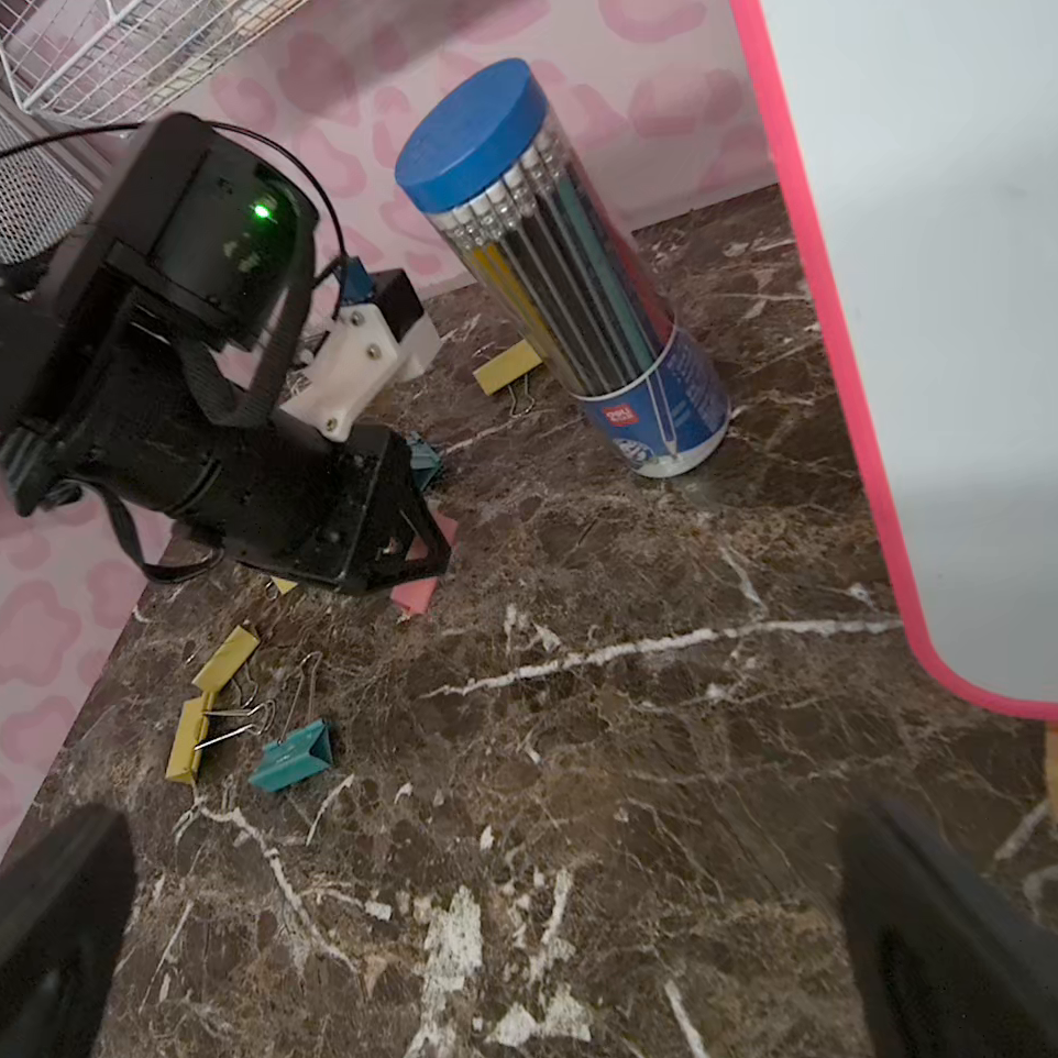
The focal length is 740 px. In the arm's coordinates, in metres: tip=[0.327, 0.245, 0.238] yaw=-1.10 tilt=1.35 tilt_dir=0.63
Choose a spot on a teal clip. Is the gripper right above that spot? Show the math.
Teal clip: pixel (300, 755)
Spot straight below the gripper: below the image
Offset right in the image ≈ -0.273 m
Offset up in the image ≈ 0.163 m
Image right, in the arm's axes = (cos(yaw), sin(yaw)) = (cos(-1.10), sin(-1.10)) = (0.454, -0.891)
Image up, in the arm's axes = (-sin(yaw), cos(yaw)) = (0.891, 0.454)
Move = offset right × image right + offset up × image up = -0.273 × (0.454, -0.891) + 0.163 × (0.891, 0.454) = (0.021, 0.317) m
New position = tip + move = (0.327, 0.245) + (0.021, 0.317) = (0.348, 0.562) m
Length of the move = √(0.021² + 0.317²) = 0.318 m
Lined up (within 0.02 m)? 0.318 ≥ 0.02, so no
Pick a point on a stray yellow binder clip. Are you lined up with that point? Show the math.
Stray yellow binder clip: pixel (498, 374)
Spot straight below the gripper: below the image
Offset right in the image ≈ -0.124 m
Offset up in the image ≈ 0.382 m
Image right, in the arm's axes = (cos(yaw), sin(yaw)) = (cos(-1.10), sin(-1.10)) = (0.454, -0.891)
Image up, in the arm's axes = (-sin(yaw), cos(yaw)) = (0.891, 0.454)
Move = offset right × image right + offset up × image up = -0.124 × (0.454, -0.891) + 0.382 × (0.891, 0.454) = (0.284, 0.284) m
New position = tip + move = (0.327, 0.245) + (0.284, 0.284) = (0.611, 0.529) m
Length of the move = √(0.284² + 0.284²) = 0.402 m
Lined up (within 0.02 m)? 0.402 ≥ 0.02, so no
